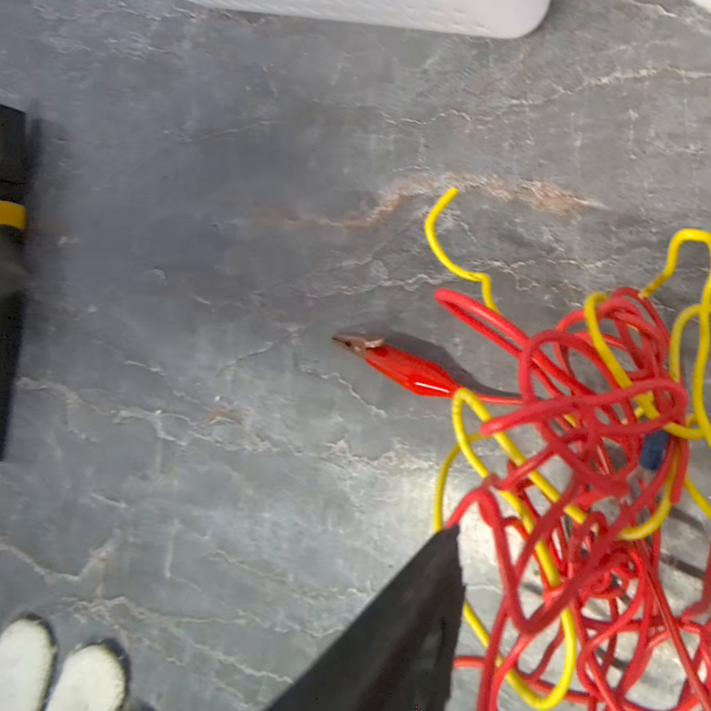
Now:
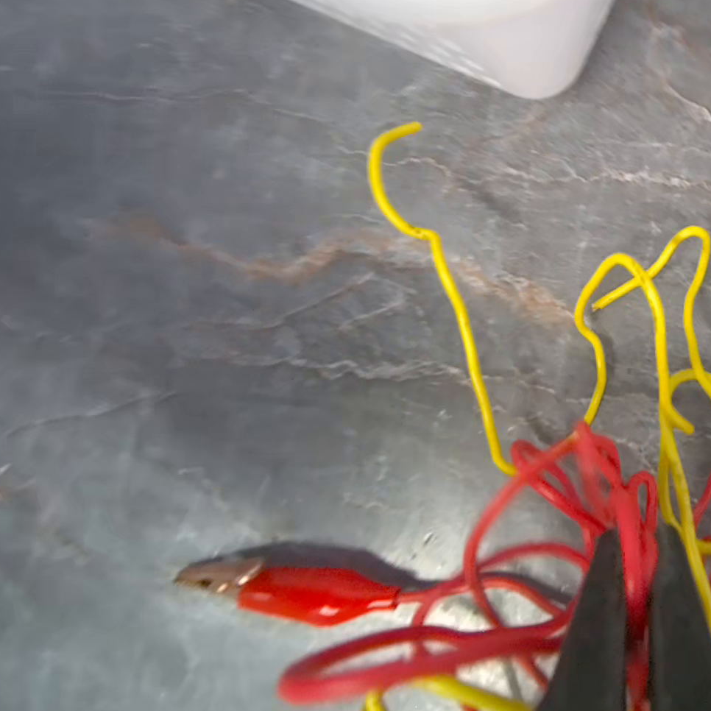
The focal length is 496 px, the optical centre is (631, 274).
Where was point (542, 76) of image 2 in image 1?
[514, 12]
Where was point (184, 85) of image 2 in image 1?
[278, 108]
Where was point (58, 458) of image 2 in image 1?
[248, 384]
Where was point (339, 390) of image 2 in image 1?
[419, 297]
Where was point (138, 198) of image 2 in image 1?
[263, 195]
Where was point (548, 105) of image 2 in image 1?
[532, 42]
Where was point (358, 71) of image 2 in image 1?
[391, 60]
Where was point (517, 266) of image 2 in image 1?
[530, 173]
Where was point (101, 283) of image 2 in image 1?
[251, 260]
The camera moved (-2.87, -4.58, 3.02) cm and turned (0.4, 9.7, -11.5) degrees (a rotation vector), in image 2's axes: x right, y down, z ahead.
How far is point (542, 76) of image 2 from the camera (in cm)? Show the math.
Same point in image 1: (514, 12)
Lens distortion: small, but non-square pixels can throw off triangulation
Estimated depth: about 14.4 cm
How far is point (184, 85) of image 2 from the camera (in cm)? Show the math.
Same point in image 1: (278, 108)
Lens distortion: small, but non-square pixels can throw off triangulation
Estimated depth: about 17.7 cm
